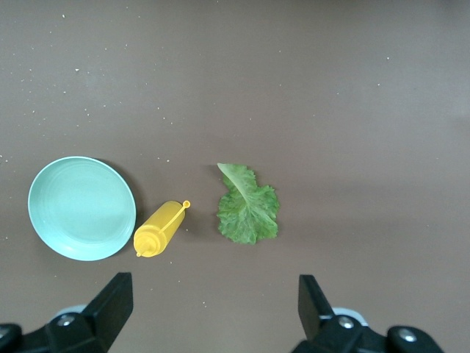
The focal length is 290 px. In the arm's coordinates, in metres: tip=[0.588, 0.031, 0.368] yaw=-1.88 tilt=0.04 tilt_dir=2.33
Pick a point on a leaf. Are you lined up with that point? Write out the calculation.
Leaf: at (248, 209)
Where the gripper would land: (232, 183)
Gap right in the picture ≈ 0.028 m
Gap up in the picture ≈ -0.051 m
Picture right, in the arm's axes = (cos(yaw), sin(yaw)) = (cos(-1.88), sin(-1.88)) = (-0.304, -0.953)
Picture up, in the arm's axes = (-sin(yaw), cos(yaw)) = (0.953, -0.304)
Move = gap right × picture right + gap up × picture up = 0.028 × (-0.304, -0.953) + (-0.051) × (0.953, -0.304) = (-0.057, -0.011) m
Target = tip + move = (0.588, 0.031) + (-0.057, -0.011) = (0.531, 0.020) m
Distance to move = √((-0.057)² + (-0.011)²) = 0.058 m
Lined up (within 0.02 m)? 0.058 ≥ 0.02, so no
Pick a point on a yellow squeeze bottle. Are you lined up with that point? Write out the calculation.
Yellow squeeze bottle: at (152, 237)
Where the gripper would land: (232, 183)
Gap right in the picture ≈ -0.109 m
Gap up in the picture ≈ -0.054 m
Picture right, in the arm's axes = (cos(yaw), sin(yaw)) = (cos(-1.88), sin(-1.88)) = (-0.304, -0.953)
Picture up, in the arm's axes = (-sin(yaw), cos(yaw)) = (0.953, -0.304)
Move = gap right × picture right + gap up × picture up = -0.109 × (-0.304, -0.953) + (-0.054) × (0.953, -0.304) = (-0.018, 0.120) m
Target = tip + move = (0.588, 0.031) + (-0.018, 0.120) = (0.570, 0.151) m
Distance to move = √((-0.018)² + 0.120²) = 0.121 m
Lined up (within 0.02 m)? 0.121 ≥ 0.02, so no
